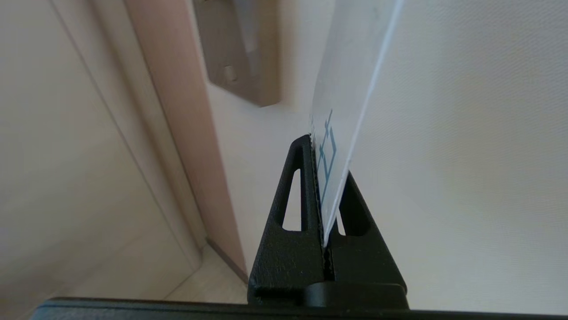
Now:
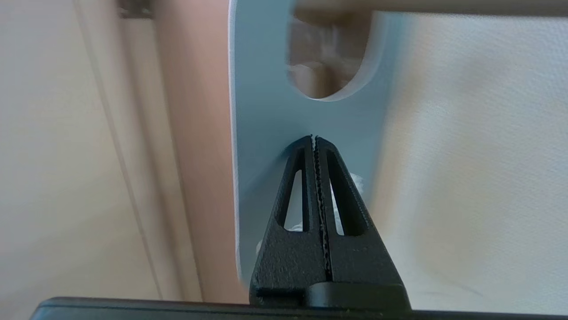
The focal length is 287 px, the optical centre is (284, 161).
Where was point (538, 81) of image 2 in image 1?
out of view
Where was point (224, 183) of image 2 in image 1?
[186, 83]
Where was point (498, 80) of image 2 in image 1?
out of view
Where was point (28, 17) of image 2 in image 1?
out of view
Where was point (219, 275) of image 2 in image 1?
[200, 171]
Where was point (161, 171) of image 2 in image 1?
[127, 74]
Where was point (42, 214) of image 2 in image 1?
[17, 116]
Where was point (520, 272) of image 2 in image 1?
[376, 133]
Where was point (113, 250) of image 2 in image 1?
[96, 149]
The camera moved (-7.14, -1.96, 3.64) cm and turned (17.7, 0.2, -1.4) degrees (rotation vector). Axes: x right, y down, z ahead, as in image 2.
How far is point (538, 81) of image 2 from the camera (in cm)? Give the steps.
Match in image 1: out of view, so can't triangulate
Estimated depth ≈ 12.9 cm
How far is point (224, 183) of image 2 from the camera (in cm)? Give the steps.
Match in image 1: (186, 83)
Lens distortion: small
With the camera's turn undone = (186, 83) rotated by (-17.7, -0.2, 1.4) degrees = (189, 171)
Shift in x = 189 - 224 = -35 px
Pixels from centre = 189 - 284 = -95 px
Depth = (focal length * move right - pixels from centre * move ahead) / shift = (287 * (-7.14) - (-95) * 3.64) / (-35) = (-2049.18 - (-345.8)) / (-35) = -1703.38 / (-35) = 48.7 cm
